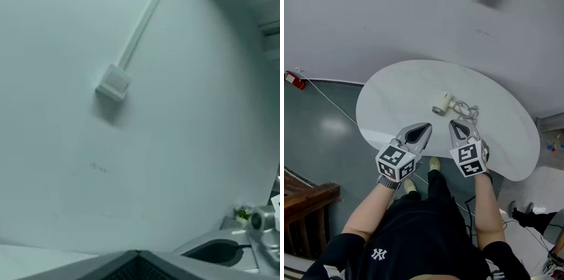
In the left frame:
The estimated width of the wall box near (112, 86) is 7.8 cm.
